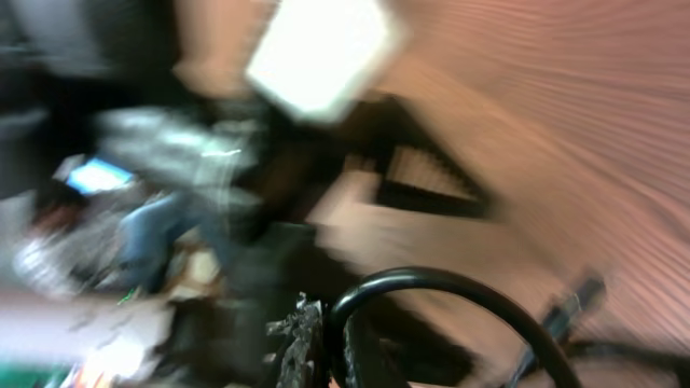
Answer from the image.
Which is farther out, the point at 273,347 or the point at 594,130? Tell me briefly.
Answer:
Farther: the point at 594,130
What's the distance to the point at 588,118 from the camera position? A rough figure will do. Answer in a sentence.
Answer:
I'd say 0.28 meters.
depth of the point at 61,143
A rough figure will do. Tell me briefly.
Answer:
Depth: 0.16 meters.
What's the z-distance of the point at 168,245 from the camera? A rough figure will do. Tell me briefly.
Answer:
About 1.78 meters from the camera.
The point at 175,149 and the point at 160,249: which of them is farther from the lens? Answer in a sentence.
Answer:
The point at 160,249 is more distant.
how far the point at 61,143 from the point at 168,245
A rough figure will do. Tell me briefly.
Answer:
1.82 meters or so.
